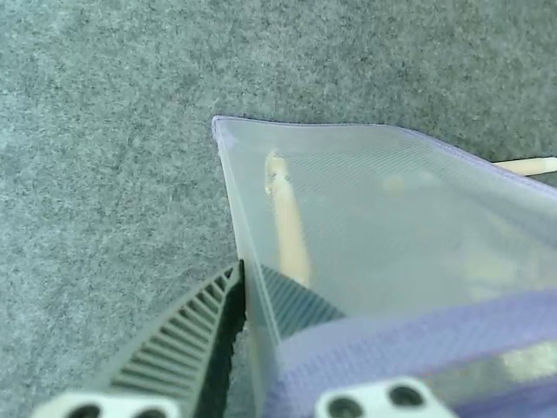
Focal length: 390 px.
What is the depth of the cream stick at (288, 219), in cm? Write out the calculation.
True span ≈ 1.2 cm
Edge pixels: (275, 222), (300, 217)
Span in pixels = √((300 - 275)² + (222 - 217)²) = 25 px
Distance = focal length × true span / span in pixels = 390 × 1.2 / 25 = 18.7 cm
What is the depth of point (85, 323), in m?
0.249
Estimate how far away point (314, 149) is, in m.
0.196
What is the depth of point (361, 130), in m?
0.247
